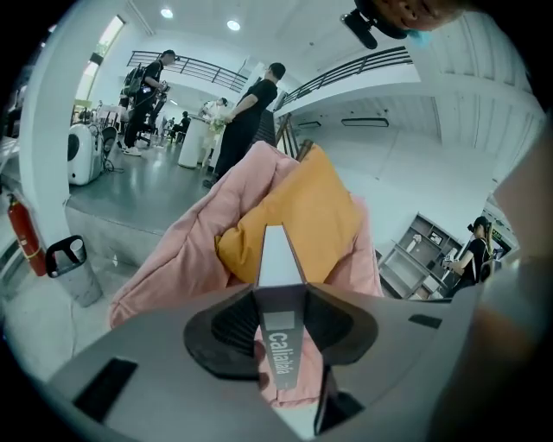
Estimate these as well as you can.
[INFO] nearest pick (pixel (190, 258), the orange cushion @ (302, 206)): pixel (190, 258)
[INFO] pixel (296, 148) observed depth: 273 centimetres
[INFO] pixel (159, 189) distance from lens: 87 centimetres
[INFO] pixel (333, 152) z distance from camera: 327 centimetres
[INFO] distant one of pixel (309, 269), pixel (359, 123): pixel (359, 123)
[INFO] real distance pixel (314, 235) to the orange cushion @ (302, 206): 9 centimetres
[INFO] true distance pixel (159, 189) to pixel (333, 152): 390 centimetres
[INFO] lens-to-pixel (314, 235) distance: 37 centimetres
